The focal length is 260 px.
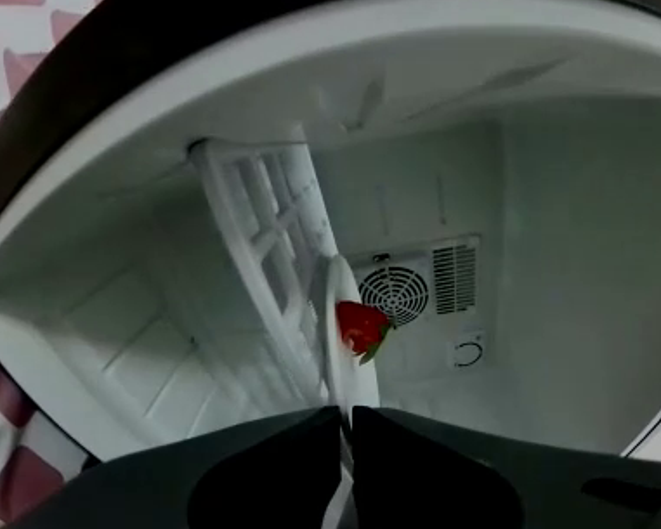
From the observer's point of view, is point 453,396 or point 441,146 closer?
point 441,146

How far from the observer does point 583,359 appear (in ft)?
0.459

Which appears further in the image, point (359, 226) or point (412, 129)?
point (359, 226)

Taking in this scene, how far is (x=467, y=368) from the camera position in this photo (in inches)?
12.83

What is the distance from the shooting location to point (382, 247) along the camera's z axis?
261 mm

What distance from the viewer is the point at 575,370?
0.150 metres

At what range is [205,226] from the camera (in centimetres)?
26.8

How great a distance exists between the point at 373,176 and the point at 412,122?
5.8 centimetres

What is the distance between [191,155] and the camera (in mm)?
65

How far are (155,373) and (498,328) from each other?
40.1 cm

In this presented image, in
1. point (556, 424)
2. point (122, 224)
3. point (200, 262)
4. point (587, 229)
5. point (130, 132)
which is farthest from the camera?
point (200, 262)

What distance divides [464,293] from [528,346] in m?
0.091

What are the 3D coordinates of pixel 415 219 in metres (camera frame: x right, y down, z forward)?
(0.082, -0.045, 0.245)

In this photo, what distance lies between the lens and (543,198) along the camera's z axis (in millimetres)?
170

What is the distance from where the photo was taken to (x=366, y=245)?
0.858 feet

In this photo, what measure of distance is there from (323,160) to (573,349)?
0.266 metres

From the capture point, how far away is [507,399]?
27.2 cm

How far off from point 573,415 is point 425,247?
0.687 ft

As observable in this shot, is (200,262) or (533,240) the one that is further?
(200,262)

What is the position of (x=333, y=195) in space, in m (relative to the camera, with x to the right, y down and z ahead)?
(0.003, -0.065, 0.243)

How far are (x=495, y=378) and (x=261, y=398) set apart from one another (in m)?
0.359

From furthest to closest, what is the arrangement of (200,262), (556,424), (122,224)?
(200,262), (122,224), (556,424)

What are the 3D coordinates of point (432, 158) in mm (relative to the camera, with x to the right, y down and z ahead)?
(91, -97, 219)
